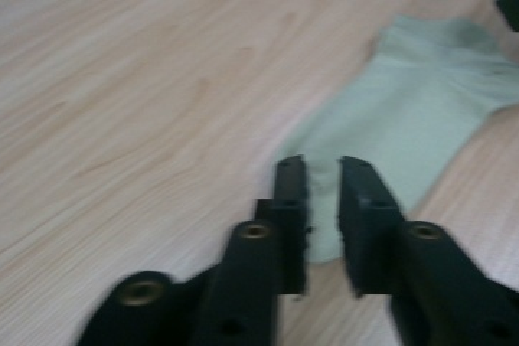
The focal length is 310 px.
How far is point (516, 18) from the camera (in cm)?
18.5
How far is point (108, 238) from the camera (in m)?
0.16
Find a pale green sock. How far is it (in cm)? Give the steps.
Location: (400, 120)
Edge pixels: (345, 88), (433, 180)
Size in the image = sqrt((433 - 345)^2 + (180 - 88)^2) = 127 px
Physical size ≈ 7.6 cm
Depth = focal length * physical size / size in the image = 310 * 7.6 / 127 = 18.6 cm
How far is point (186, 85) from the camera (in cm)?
21.3
